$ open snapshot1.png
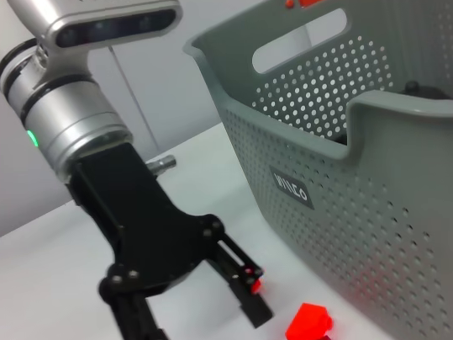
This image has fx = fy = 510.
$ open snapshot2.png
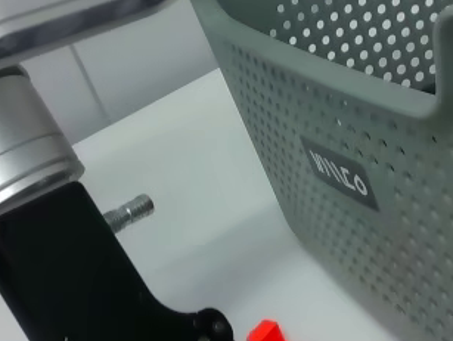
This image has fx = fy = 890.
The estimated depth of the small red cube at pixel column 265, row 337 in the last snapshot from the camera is 41 cm.
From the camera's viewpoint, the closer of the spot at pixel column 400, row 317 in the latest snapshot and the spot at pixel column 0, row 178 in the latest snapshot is the spot at pixel column 0, row 178 in the latest snapshot.
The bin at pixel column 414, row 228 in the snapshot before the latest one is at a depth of 23 cm.
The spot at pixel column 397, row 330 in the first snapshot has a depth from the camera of 31 cm.
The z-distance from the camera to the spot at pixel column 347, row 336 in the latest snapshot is 42 cm.
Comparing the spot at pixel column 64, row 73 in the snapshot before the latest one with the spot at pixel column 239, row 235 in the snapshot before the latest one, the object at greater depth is the spot at pixel column 239, row 235 in the snapshot before the latest one.
